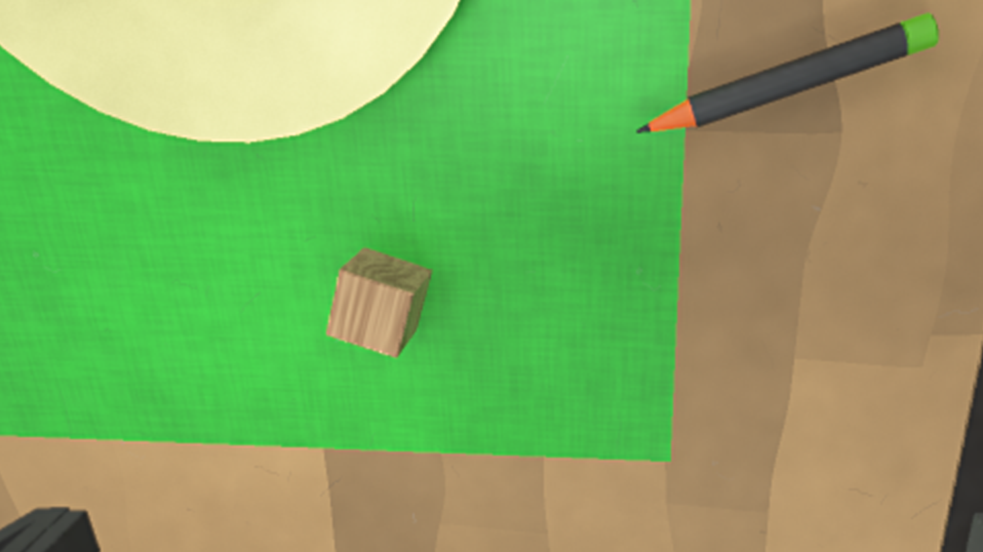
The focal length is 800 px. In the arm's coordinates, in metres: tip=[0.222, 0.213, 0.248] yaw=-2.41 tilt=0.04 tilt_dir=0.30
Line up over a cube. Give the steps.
Cube: pixel (378, 302)
Where the gripper would land: (620, 152)
Gap right in the picture ≈ -0.093 m
Gap up in the picture ≈ -0.055 m
Picture right, in the arm's axes = (cos(yaw), sin(yaw)) = (cos(-2.41), sin(-2.41)) = (-0.744, -0.668)
Picture up, in the arm's axes = (-sin(yaw), cos(yaw)) = (0.668, -0.744)
Move = gap right × picture right + gap up × picture up = -0.093 × (-0.744, -0.668) + (-0.055) × (0.668, -0.744) = (0.032, 0.103) m
New position = tip + move = (0.222, 0.213) + (0.032, 0.103) = (0.254, 0.316) m
Length of the move = √(0.032² + 0.103²) = 0.108 m
Already lined up (within 0.02 m)? 0.108 ≥ 0.02, so no
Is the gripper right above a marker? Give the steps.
Marker: pixel (801, 74)
Where the gripper would land: (620, 152)
Gap right in the picture ≈ 0.066 m
Gap up in the picture ≈ 0.030 m
Picture right, in the arm's axes = (cos(yaw), sin(yaw)) = (cos(-2.41), sin(-2.41)) = (-0.744, -0.668)
Picture up, in the arm's axes = (-sin(yaw), cos(yaw)) = (0.668, -0.744)
Move = gap right × picture right + gap up × picture up = 0.066 × (-0.744, -0.668) + 0.030 × (0.668, -0.744) = (-0.029, -0.066) m
New position = tip + move = (0.222, 0.213) + (-0.029, -0.066) = (0.193, 0.147) m
Length of the move = √((-0.029)² + (-0.066)²) = 0.072 m
Lined up (within 0.02 m)? 0.072 ≥ 0.02, so no
